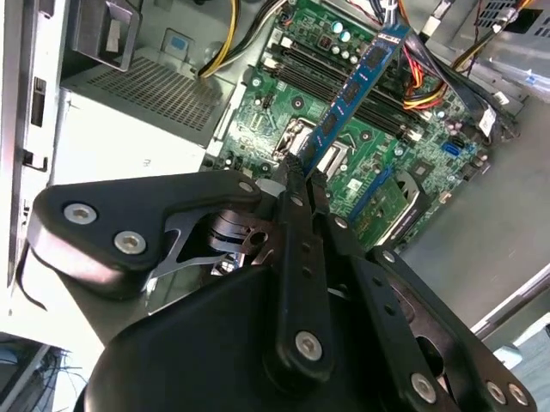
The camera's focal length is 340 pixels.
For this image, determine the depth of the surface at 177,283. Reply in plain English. Depth: 29.5 centimetres.
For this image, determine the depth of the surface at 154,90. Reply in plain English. Depth: 22.9 centimetres.
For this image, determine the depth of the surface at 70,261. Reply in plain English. Depth: 6.7 centimetres.
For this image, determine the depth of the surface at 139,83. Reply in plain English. Depth: 22.7 centimetres.
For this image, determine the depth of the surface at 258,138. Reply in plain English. Depth: 33.9 centimetres.
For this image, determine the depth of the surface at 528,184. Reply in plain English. Depth: 28.6 centimetres.
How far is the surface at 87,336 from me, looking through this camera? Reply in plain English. It's roughly 6.5 centimetres from the lens.
